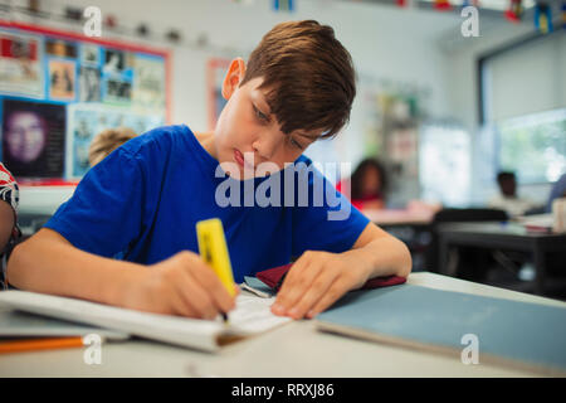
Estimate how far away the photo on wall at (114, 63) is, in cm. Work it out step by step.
Edges: (114, 49), (114, 74)
Physical span: about 11.7 cm
Apparent span = 74 - 49 = 25 px
Focal length: about 370 px
Distance from the camera = focal length * physical span / apparent span = 370 * 11.7 / 25 = 173.2 cm
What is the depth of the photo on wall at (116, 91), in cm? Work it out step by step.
Edges: (105, 89), (132, 89)
Physical span: about 11.7 cm
Apparent span = 132 - 105 = 27 px
Distance from the camera = focal length * physical span / apparent span = 370 * 11.7 / 27 = 160.3 cm
